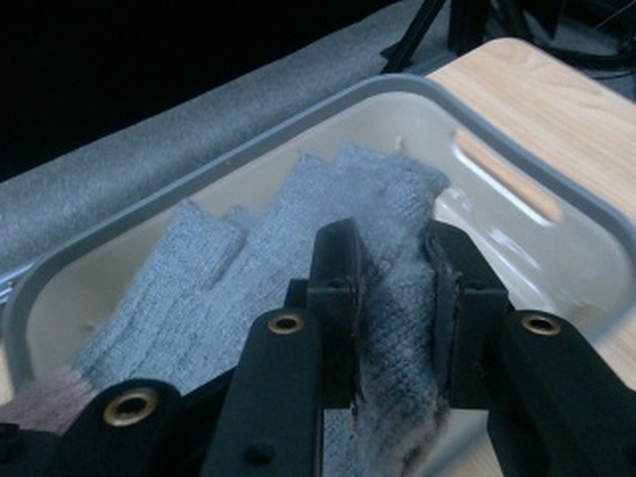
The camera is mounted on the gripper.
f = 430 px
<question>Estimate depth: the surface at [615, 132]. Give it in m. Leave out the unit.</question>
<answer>0.329</answer>
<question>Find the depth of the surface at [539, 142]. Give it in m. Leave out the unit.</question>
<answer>0.335</answer>
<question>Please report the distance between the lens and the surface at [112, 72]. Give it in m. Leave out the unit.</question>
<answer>1.130</answer>
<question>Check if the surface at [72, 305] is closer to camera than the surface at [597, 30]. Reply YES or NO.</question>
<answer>YES</answer>
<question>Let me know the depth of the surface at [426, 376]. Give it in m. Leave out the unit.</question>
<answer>0.082</answer>
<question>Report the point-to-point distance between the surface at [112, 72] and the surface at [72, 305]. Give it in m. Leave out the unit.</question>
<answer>1.067</answer>
